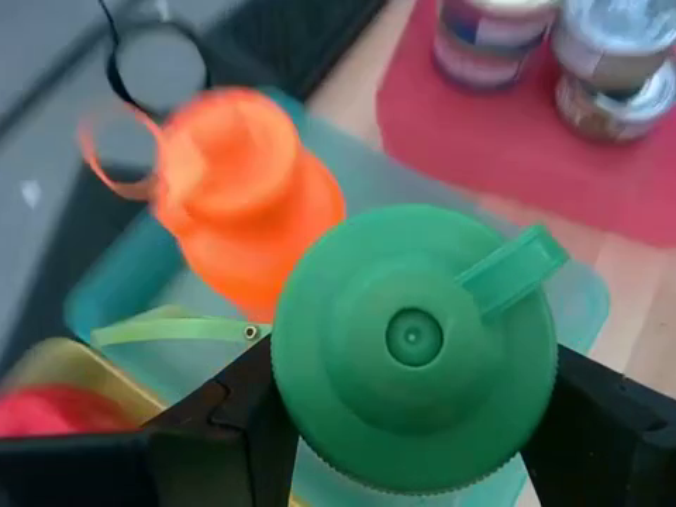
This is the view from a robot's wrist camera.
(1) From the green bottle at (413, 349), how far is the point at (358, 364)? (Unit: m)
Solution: Approx. 0.009 meters
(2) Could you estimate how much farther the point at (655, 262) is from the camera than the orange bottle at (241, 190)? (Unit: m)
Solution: Approx. 0.149 meters
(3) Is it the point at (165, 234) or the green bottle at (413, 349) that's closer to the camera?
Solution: The green bottle at (413, 349)
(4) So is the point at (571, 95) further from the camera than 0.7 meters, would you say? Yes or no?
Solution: No
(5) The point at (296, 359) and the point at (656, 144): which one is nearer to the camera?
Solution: The point at (296, 359)
